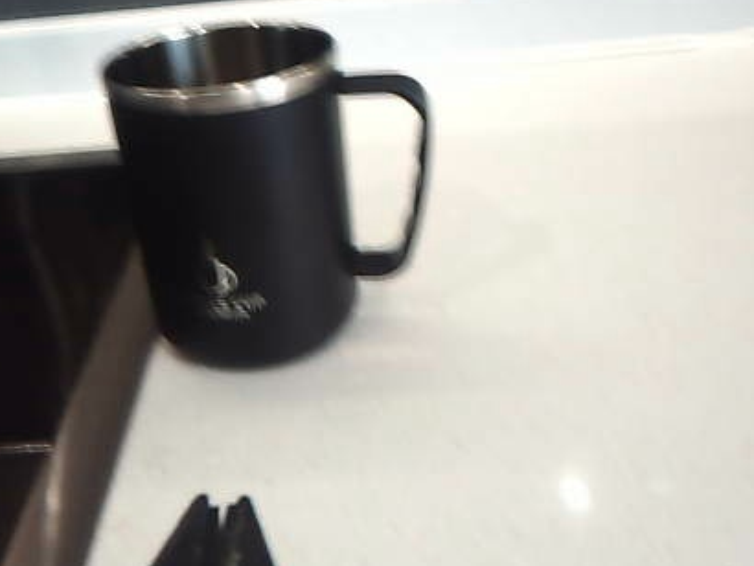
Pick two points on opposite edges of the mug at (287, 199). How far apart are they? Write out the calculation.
True size ≈ 12.8 cm
Edge pixels: (252, 25), (318, 349)
Apparent size = √((318 − 252)² + (349 − 25)²) = 331 px
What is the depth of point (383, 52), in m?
0.593
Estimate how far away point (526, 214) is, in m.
0.397
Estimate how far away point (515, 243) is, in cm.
37.3
